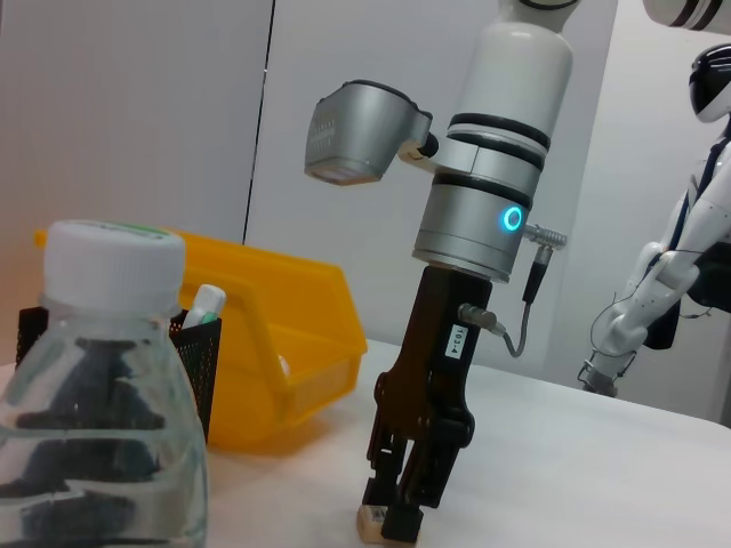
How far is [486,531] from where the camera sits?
1.409 feet

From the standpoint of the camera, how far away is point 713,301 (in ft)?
6.083

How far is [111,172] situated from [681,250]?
60.76 inches

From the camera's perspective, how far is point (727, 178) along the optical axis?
1.689 m

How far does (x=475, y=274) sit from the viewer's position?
1.190 ft

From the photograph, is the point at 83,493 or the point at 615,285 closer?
the point at 83,493

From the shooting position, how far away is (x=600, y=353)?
1980mm

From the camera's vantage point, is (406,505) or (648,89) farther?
(648,89)

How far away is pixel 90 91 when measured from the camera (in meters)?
0.600

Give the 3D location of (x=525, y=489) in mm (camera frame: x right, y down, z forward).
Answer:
(119, 150, 496)

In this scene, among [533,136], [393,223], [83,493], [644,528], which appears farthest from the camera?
[393,223]

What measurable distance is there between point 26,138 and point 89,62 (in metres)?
0.091

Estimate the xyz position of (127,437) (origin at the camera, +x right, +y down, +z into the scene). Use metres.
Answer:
(-0.054, 0.037, 0.163)

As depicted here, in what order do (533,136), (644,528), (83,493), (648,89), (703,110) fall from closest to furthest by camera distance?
(83,493)
(533,136)
(644,528)
(703,110)
(648,89)

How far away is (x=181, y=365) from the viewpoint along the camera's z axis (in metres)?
0.183

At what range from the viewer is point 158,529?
0.166 metres

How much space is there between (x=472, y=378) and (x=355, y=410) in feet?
0.640

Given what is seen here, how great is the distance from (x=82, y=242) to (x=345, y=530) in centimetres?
29.6

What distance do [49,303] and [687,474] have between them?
553 mm

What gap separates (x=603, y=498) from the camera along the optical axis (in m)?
0.502

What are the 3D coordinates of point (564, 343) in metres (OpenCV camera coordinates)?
(0.750, 0.238, 2.532)

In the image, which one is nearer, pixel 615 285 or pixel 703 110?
pixel 703 110

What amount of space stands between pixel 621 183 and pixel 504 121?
2.230m
